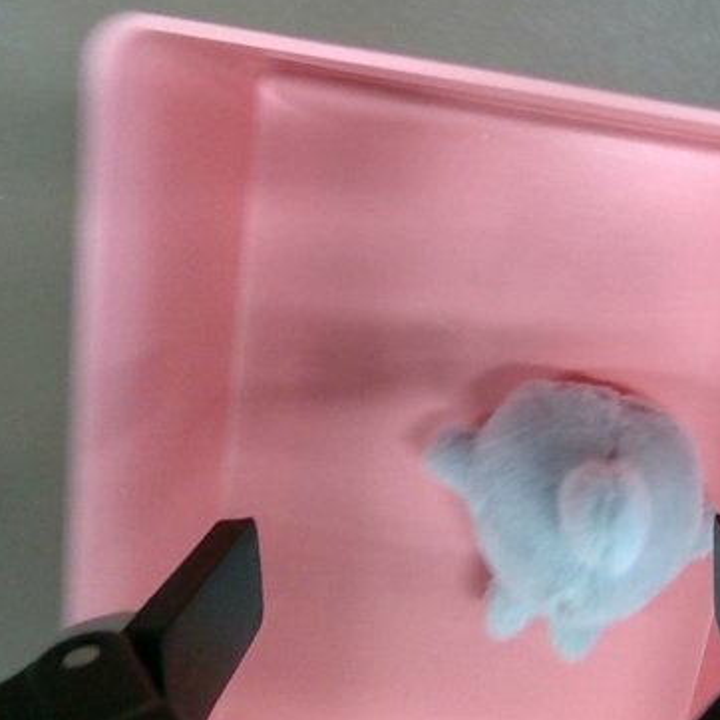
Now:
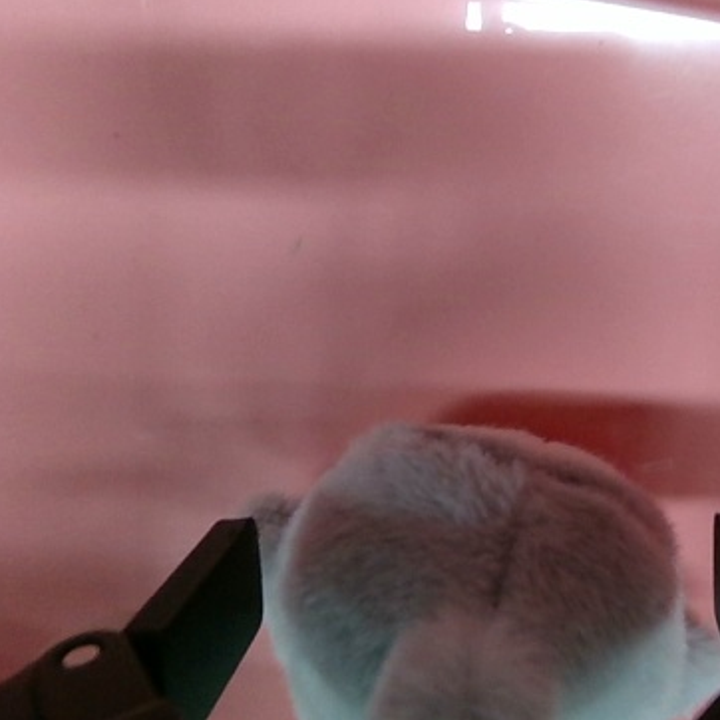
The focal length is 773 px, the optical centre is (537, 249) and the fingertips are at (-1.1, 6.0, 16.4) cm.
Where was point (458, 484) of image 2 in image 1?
[584, 408]
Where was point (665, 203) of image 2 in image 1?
[691, 254]
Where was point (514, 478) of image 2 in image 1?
[613, 407]
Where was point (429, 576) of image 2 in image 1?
[576, 449]
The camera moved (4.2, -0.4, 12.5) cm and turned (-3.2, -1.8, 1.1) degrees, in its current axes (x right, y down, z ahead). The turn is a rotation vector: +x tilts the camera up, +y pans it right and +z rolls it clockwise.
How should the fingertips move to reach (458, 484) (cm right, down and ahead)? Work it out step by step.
Match in image 1: (584, 408)
Lens distortion: small
Without the rotation = (584, 408) rotated by (3.2, 1.8, -1.1) degrees = (610, 363)
Parallax in x = 610 - 458 = 152 px
Pixels from centre = 610 - 537 = 73 px
Depth = (focal length × move right - pixels from centre × move ahead) / parallax = (773 × 4.2 - 73 × 12.5) / 152 = (3246.6 - 912.5) / 152 = 2334.1 / 152 = 15.4 cm
Right of the camera = (x - centre x) × depth / focal length = (458 - 537) × 15.4 / 773 = -1.6 cm
Down from the camera = (y - centre y) × depth / focal length = (484 - 249) × 15.4 / 773 = 4.7 cm
Offset = (right, down, depth) - fingertips = (-1.6, 4.7, 15.4) - (-1.1, 6.0, 16.4) = (-0.5, -1.3, -1.0) cm
Between the fingers? maybe
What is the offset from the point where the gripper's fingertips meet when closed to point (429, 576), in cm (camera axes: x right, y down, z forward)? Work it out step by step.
Match in image 1: (576, 449)
Lens distortion: small
Without the rotation = (576, 449) rotated by (3.2, 1.8, -1.1) degrees = (603, 403)
Parallax in x = 603 - 429 = 174 px
Pixels from centre = 603 - 537 = 66 px
Depth = (focal length × move right - pixels from centre × move ahead) / parallax = (773 × 4.2 - 66 × 12.5) / 174 = (3246.6 - 825) / 174 = 2421.6 / 174 = 13.9 cm
Right of the camera = (x - centre x) × depth / focal length = (429 - 537) × 13.9 / 773 = -1.9 cm
Down from the camera = (y - centre y) × depth / focal length = (576 - 249) × 13.9 / 773 = 5.9 cm
Offset = (right, down, depth) - fingertips = (-1.9, 5.9, 13.9) - (-1.1, 6.0, 16.4) = (-0.8, -0.1, -2.5) cm
Between the fingers? yes
